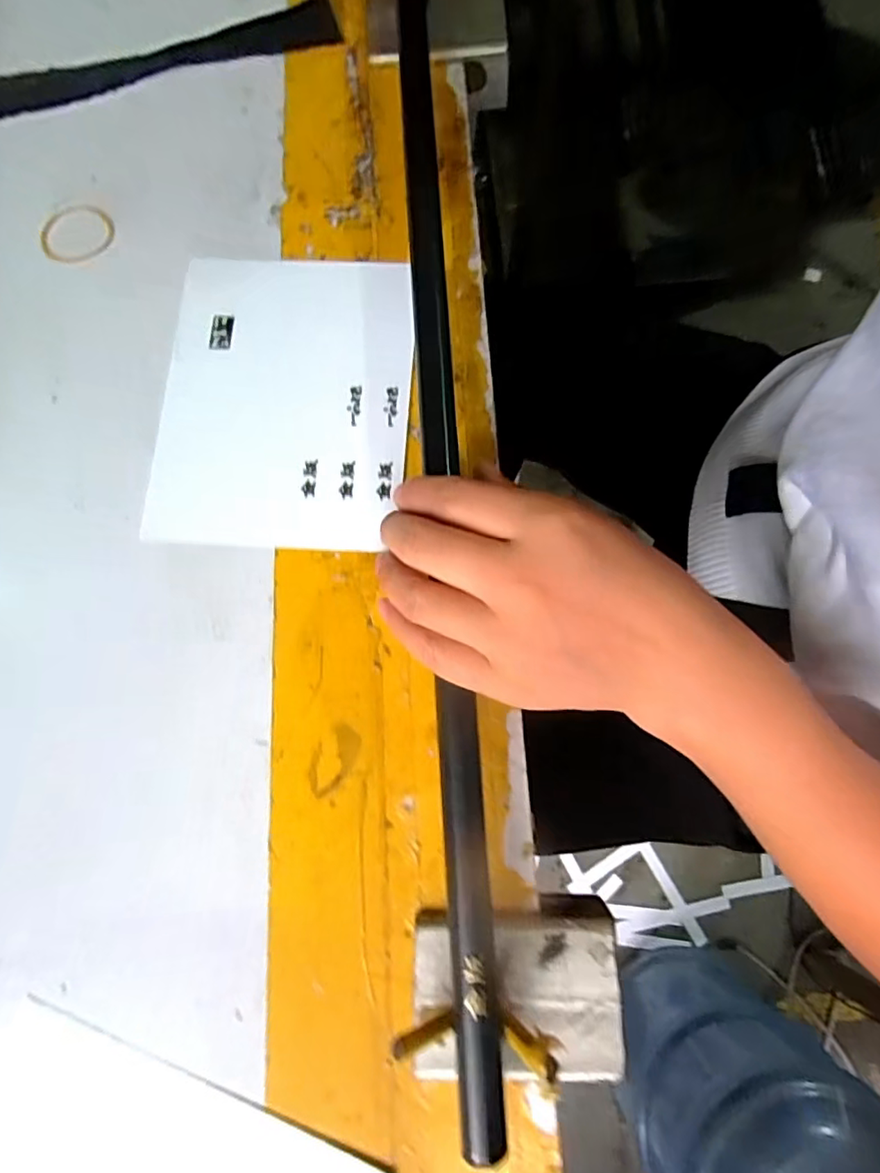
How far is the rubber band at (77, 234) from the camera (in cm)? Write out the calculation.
Endpoints: (39, 234), (115, 234)
Real size: about 4.4 cm
Size in the image = 115 - 39 = 76 px
Focal length: about 550 px
Depth = focal length * real size / size in the image = 550 * 4.4 / 76 = 31.8 cm
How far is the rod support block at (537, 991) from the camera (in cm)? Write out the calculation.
Endpoints: (392, 1047), (623, 1047)
Real size: about 8.6 cm
Size in the image = 623 - 392 = 231 px
Depth = focal length * real size / size in the image = 550 * 8.6 / 231 = 20.5 cm
